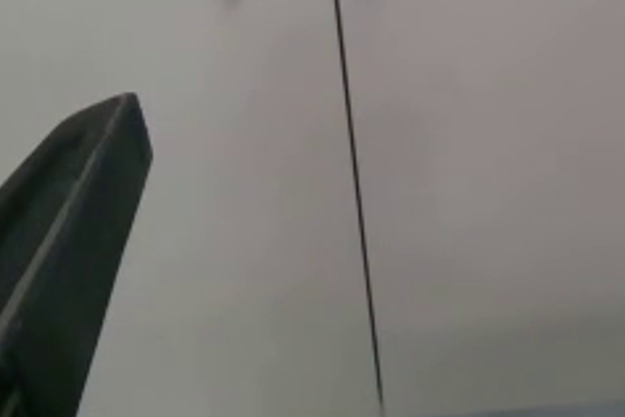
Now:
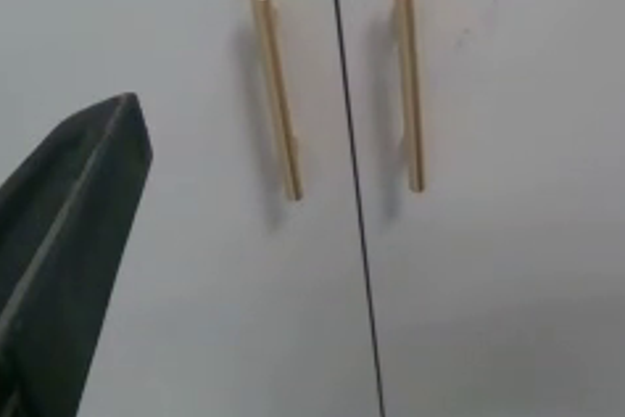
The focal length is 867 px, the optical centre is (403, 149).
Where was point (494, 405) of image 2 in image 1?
[495, 255]
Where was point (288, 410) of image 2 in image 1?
[257, 257]
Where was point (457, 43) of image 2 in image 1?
out of view
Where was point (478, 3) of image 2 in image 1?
out of view
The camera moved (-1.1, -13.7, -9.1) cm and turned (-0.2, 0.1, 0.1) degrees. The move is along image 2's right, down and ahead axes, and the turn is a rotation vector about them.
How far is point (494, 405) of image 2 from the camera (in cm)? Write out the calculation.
Same point in image 1: (495, 255)
Lens distortion: small
With the camera's turn undone = (495, 255) rotated by (0.2, -0.1, -0.1) degrees = (494, 252)
Disparity in y = 252 - 405 = -153 px
Pixels from centre = 252 - 149 = 103 px
Depth = (focal length × move down - pixels from centre × move ahead) / disparity = (867 × (-13.7) - 103 × (-9.1)) / (-153) = (-11877.9 - (-937.3)) / (-153) = -10940.6 / (-153) = 71.5 cm
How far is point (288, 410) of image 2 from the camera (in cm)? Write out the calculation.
Same point in image 1: (257, 257)
Lens distortion: small
With the camera's turn undone = (257, 257) rotated by (0.2, -0.1, -0.1) degrees = (256, 254)
Disparity in y = 254 - 410 = -156 px
Pixels from centre = 254 - 149 = 105 px
Depth = (focal length × move down - pixels from centre × move ahead) / disparity = (867 × (-13.7) - 105 × (-9.1)) / (-156) = (-11877.9 - (-955.5)) / (-156) = -10922.4 / (-156) = 70.0 cm
